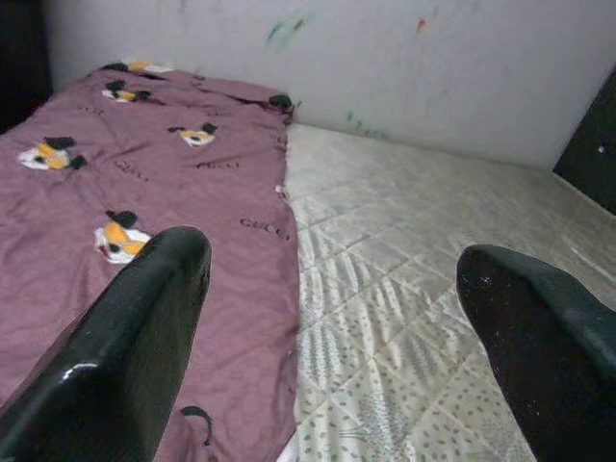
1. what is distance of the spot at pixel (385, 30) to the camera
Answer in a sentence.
Looking through the camera, the spot at pixel (385, 30) is about 125.7 centimeters away.
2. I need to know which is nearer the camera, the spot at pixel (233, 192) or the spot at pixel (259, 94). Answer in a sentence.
Comparing the spot at pixel (233, 192) with the spot at pixel (259, 94), the nearer to the camera is the spot at pixel (233, 192).
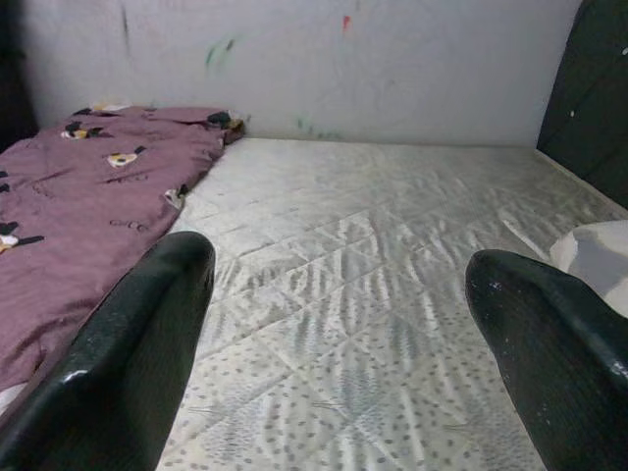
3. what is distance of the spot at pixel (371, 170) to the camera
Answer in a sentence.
Looking through the camera, the spot at pixel (371, 170) is about 119.4 centimeters away.
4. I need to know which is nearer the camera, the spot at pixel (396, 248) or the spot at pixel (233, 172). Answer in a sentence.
Comparing the spot at pixel (396, 248) with the spot at pixel (233, 172), the nearer to the camera is the spot at pixel (396, 248).
